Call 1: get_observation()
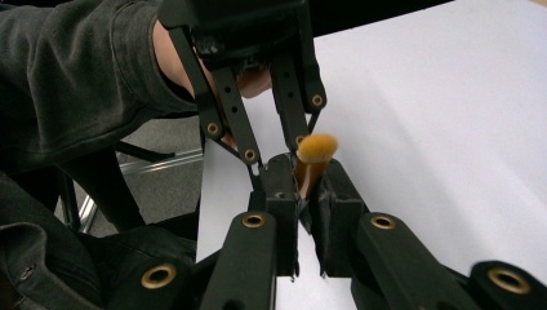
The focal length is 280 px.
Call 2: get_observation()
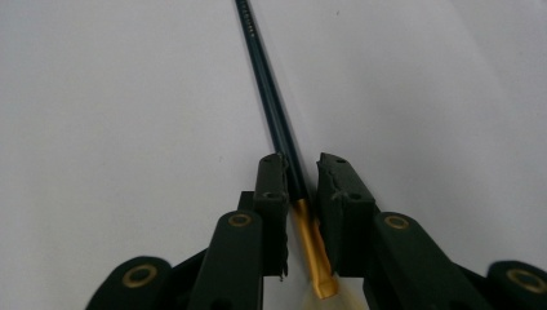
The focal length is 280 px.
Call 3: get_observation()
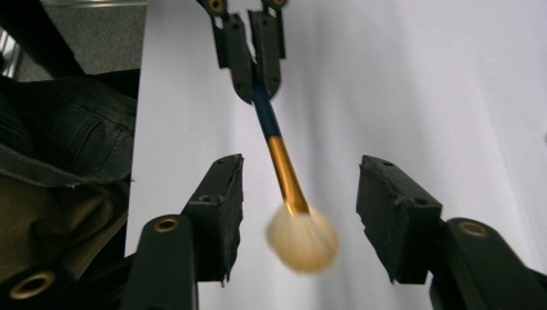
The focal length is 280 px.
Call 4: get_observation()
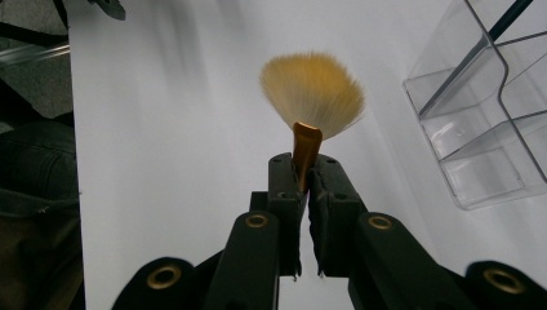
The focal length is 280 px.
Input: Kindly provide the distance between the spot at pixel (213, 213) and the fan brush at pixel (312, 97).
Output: 6.8 in.
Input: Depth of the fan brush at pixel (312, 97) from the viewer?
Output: 3.8 in.
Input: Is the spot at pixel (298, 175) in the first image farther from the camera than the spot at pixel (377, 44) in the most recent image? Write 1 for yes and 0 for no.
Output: 0
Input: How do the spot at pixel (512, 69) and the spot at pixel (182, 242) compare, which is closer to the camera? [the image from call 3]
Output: The spot at pixel (182, 242).
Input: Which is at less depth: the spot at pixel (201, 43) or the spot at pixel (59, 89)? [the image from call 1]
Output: The spot at pixel (201, 43).
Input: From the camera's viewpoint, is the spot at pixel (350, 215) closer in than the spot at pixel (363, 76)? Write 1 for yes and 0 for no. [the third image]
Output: 1
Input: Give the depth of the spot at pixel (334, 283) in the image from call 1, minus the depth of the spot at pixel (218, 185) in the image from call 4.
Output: -1.6 in.
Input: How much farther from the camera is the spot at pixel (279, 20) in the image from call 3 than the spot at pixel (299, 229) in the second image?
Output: 1.5 in.
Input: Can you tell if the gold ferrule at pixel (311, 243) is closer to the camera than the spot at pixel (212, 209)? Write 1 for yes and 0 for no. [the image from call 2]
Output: 1
